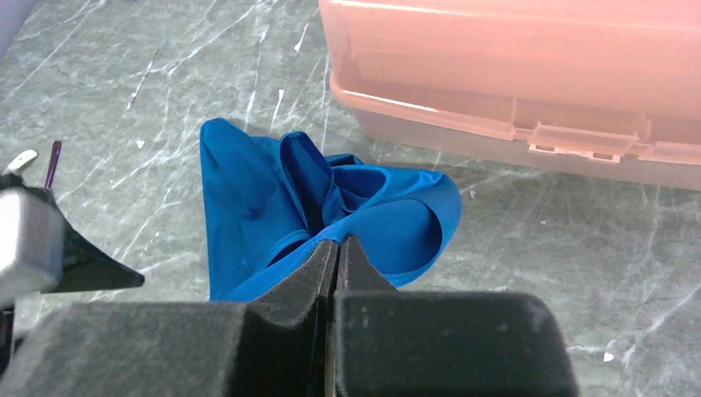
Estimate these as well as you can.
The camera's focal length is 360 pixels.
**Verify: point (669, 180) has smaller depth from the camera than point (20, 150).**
Yes.

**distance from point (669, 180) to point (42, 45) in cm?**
Roughly 87.5cm in a straight line.

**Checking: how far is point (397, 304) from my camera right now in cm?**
It's 3.3cm away.

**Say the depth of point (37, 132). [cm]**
I'd say 52.2cm.

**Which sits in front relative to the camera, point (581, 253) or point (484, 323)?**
Point (484, 323) sits closer.

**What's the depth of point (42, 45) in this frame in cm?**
Estimated at 57.5cm.

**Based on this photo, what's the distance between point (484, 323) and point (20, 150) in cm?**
My estimate is 70.2cm.

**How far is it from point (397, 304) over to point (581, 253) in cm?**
About 39.6cm.

